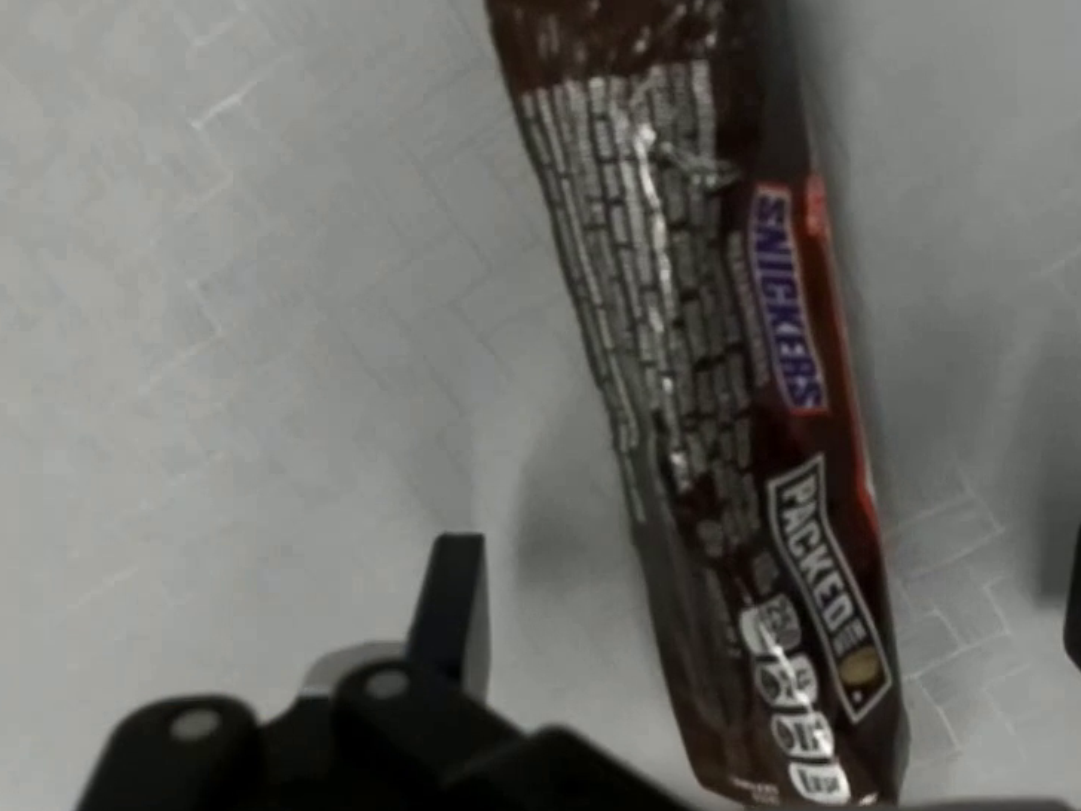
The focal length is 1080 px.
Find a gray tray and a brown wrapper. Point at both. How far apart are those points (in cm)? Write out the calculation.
Gray tray: pixel (94, 288), depth ≈ 16.6 cm
Brown wrapper: pixel (642, 21), depth ≈ 12.2 cm
Offset across the image ≈ 8.5 cm
Depth offset = 16.6 - 12.2 = 4.4 cm
Total distance = √(offset across the image² + depth offset²) = √(8.5² + 4.4²) = 9.6 cm
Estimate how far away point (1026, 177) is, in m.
0.147
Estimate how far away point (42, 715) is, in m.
0.197
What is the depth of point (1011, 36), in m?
0.141
